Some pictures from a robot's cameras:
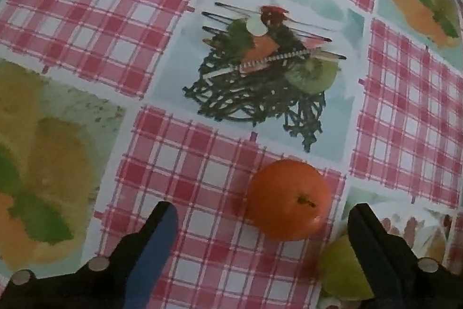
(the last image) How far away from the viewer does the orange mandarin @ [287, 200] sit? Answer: ~12.5 cm
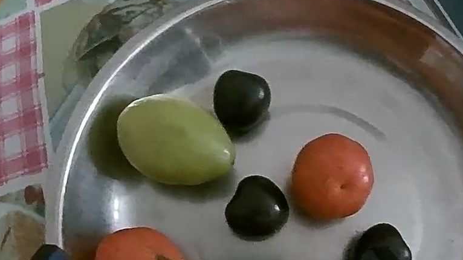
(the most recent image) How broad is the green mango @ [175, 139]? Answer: ~5.0 cm
